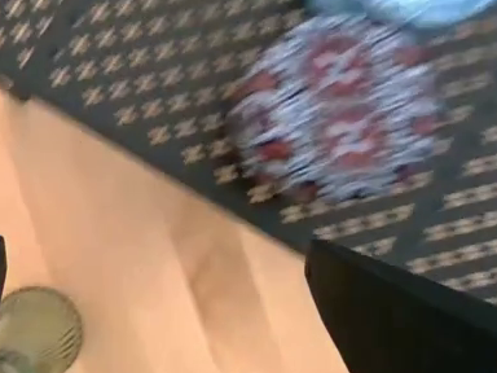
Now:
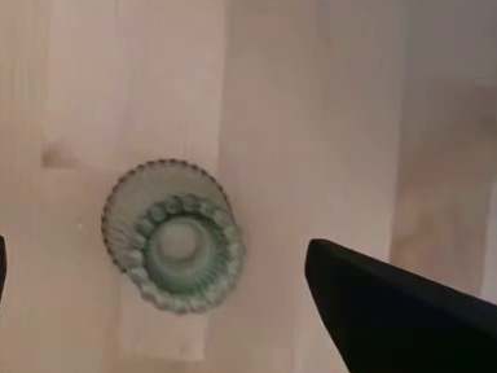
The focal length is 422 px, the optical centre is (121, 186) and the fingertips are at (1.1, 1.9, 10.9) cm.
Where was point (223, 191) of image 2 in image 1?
[65, 297]
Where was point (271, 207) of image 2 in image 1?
[99, 293]
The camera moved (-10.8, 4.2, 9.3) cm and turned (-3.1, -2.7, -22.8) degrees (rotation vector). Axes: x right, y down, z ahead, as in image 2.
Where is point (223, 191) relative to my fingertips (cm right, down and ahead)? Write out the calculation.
In image 1: (65, 297)
Lens distortion: small
With the camera's turn undone = (65, 297) rotated by (3.1, 2.7, 22.8) degrees = (52, 247)
Shift in x = 52 - 223 = -171 px
Pixels from centre = 52 - 121 = -69 px
Depth = (focal length × move right - pixels from centre × move ahead) / shift = (422 × (-10.8) - (-69) × 9.3) / (-171) = (-4557.6 - (-641.7)) / (-171) = -3915.9 / (-171) = 22.9 cm
Right of the camera = (x - centre x) × depth / focal length = (223 - 121) × 22.9 / 422 = 5.5 cm
Down from the camera = (y - centre y) × depth / focal length = (191 - 186) × 22.9 / 422 = 0.3 cm
From the fingertips = (right, down, depth) - fingertips = (5.5, 0.3, 22.9) - (1.1, 1.9, 10.9) = (4.4, -1.6, 12.0) cm
If I closed now, would that point be between the fingertips? no
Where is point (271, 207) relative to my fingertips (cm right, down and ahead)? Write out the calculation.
In image 1: (99, 293)
Lens distortion: small
With the camera's turn undone = (99, 293) rotated by (3.1, 2.7, 22.8) degrees = (84, 257)
Shift in x = 84 - 271 = -187 px
Pixels from centre = 84 - 121 = -37 px
Depth = (focal length × move right - pixels from centre × move ahead) / shift = (422 × (-10.8) - (-37) × 9.3) / (-187) = (-4557.6 - (-344.1)) / (-187) = -4213.5 / (-187) = 22.5 cm
Right of the camera = (x - centre x) × depth / focal length = (271 - 121) × 22.5 / 422 = 8.0 cm
Down from the camera = (y - centre y) × depth / focal length = (207 - 186) × 22.5 / 422 = 1.1 cm
From the fingertips = (right, down, depth) - fingertips = (8.0, 1.1, 22.5) - (1.1, 1.9, 10.9) = (6.9, -0.8, 11.6) cm
If I closed now, would that point be between the fingertips? no
